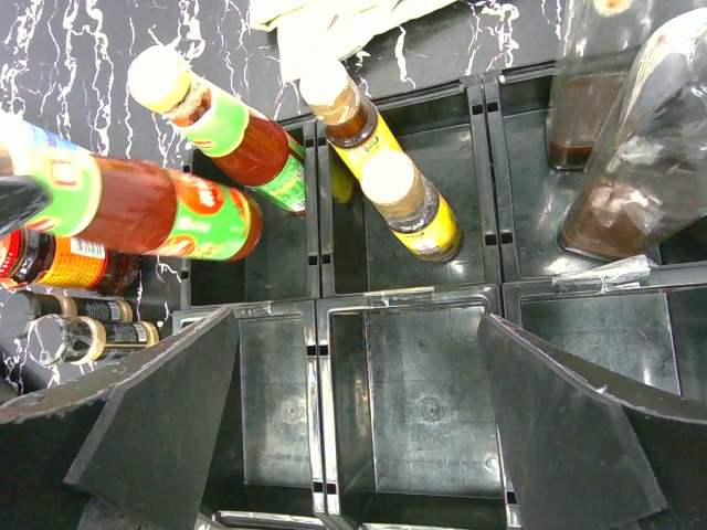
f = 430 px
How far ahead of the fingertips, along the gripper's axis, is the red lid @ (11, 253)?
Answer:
For the fingertips to be even with the red lid @ (11, 253), the arm must advance 0.143 m.
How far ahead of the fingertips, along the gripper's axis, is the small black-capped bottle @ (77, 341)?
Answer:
For the fingertips to be even with the small black-capped bottle @ (77, 341), the arm must advance 0.098 m.
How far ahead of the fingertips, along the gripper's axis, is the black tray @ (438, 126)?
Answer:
For the fingertips to be even with the black tray @ (438, 126), the arm must advance 0.247 m.
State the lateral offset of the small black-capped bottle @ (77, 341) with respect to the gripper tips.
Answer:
Taken left-right from the claw, the small black-capped bottle @ (77, 341) is located 0.224 m to the left.
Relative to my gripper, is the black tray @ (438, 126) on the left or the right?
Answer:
The black tray @ (438, 126) is positioned to the gripper's right.
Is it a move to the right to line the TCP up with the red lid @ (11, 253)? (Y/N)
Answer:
N
